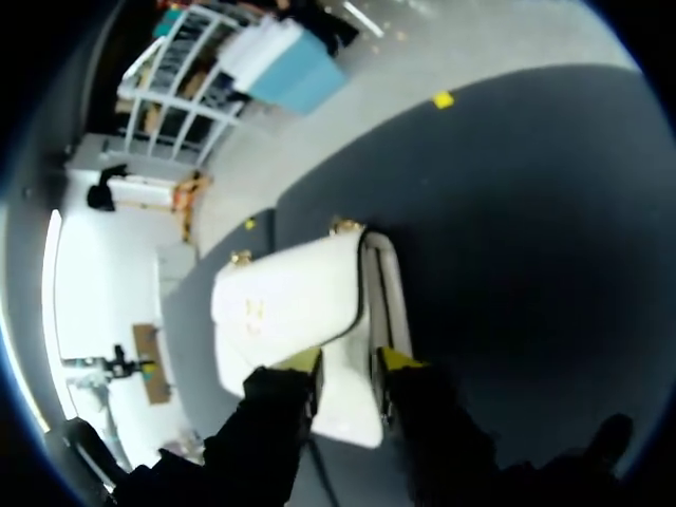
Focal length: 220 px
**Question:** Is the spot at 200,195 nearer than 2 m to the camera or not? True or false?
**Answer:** False

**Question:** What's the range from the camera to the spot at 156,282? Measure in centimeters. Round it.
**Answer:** 201 cm

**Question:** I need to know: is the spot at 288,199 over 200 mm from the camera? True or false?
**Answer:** True

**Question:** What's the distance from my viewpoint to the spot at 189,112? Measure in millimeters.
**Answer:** 1863 mm

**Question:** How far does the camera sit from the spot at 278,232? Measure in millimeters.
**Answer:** 246 mm

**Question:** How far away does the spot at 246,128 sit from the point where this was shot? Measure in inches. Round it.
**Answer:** 82 in

